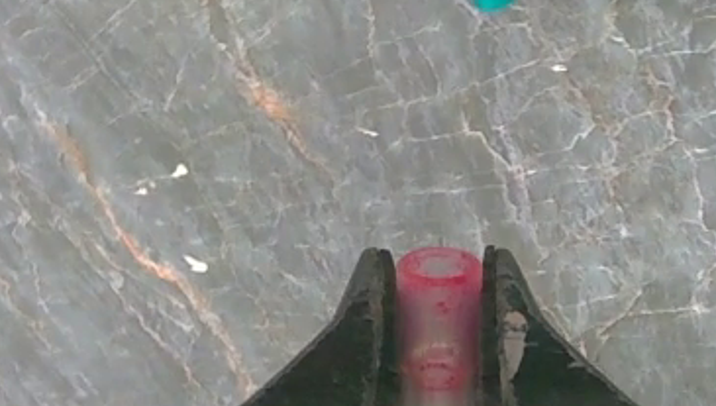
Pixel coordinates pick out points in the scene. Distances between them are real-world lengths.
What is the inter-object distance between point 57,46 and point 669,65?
8.61 inches

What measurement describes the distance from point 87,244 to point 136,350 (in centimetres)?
6.3

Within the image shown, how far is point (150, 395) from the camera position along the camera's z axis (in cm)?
43.7

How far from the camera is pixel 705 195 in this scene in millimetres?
256

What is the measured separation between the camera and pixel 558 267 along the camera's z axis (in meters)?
0.29

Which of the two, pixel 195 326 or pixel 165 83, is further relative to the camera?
pixel 195 326

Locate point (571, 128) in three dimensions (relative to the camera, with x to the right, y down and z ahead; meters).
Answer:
(0.068, -0.023, 0.261)

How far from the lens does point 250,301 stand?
0.37 m

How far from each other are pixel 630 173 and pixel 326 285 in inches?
5.30

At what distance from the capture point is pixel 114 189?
358mm

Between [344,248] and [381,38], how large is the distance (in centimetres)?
9.2

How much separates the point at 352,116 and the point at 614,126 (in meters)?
0.09

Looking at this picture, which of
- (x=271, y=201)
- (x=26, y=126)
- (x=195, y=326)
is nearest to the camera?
(x=271, y=201)

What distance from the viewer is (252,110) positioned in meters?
0.31

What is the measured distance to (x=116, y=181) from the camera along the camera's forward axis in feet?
1.16

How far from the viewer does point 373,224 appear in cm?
31.6

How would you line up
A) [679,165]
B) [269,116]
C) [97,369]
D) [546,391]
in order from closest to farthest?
[546,391]
[679,165]
[269,116]
[97,369]

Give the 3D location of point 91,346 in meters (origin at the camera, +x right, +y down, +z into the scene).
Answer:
(-0.127, 0.068, 0.429)

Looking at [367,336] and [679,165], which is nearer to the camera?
[367,336]

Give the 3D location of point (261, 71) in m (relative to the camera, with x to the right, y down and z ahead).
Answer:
(-0.032, -0.045, 0.294)

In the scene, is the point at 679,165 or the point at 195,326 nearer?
the point at 679,165

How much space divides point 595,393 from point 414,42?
0.20m

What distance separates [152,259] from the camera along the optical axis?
37.5 centimetres
